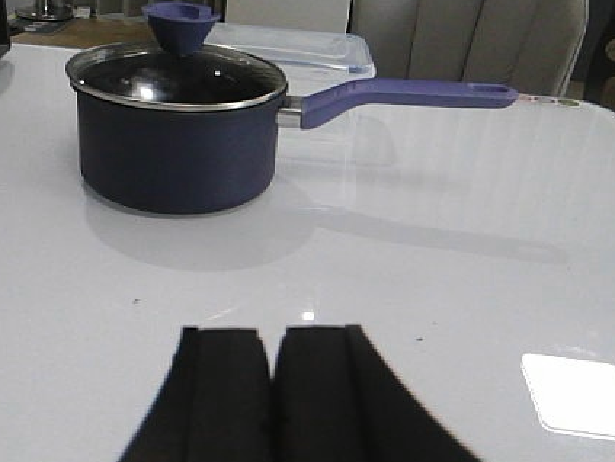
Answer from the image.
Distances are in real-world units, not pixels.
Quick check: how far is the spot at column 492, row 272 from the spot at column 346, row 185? Approx. 15.6 cm.
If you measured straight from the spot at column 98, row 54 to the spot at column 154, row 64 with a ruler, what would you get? Approx. 4.9 cm.
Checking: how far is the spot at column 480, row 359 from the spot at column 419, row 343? Approx. 3.5 cm.
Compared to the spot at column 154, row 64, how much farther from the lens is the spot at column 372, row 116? Approx. 21.6 cm.
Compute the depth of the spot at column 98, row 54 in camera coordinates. Approx. 57.3 cm.
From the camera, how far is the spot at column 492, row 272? Approx. 52.3 cm.
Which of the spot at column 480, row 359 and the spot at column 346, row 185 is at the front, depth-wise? The spot at column 480, row 359.
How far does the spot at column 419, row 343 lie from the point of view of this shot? Approx. 43.8 cm.
